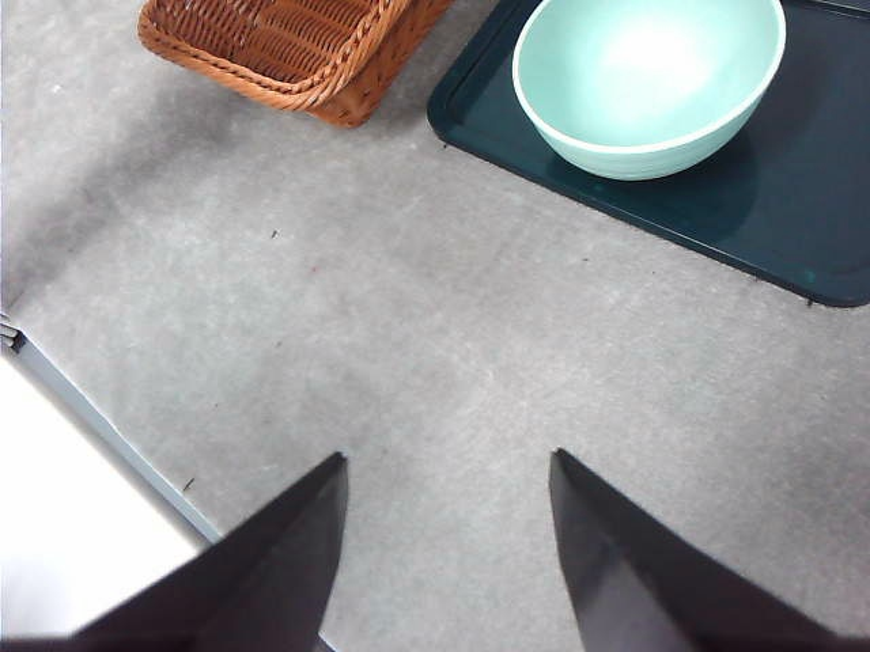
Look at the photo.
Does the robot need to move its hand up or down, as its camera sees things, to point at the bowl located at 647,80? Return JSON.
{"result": "up"}
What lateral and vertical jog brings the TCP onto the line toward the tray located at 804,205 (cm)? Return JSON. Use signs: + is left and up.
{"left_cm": -16.8, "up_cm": 1.9}
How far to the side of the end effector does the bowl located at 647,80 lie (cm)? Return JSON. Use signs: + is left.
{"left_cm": -11.1}
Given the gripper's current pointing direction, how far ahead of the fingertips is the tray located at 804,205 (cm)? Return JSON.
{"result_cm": 18.6}
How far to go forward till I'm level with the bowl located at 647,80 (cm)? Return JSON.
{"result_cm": 26.1}
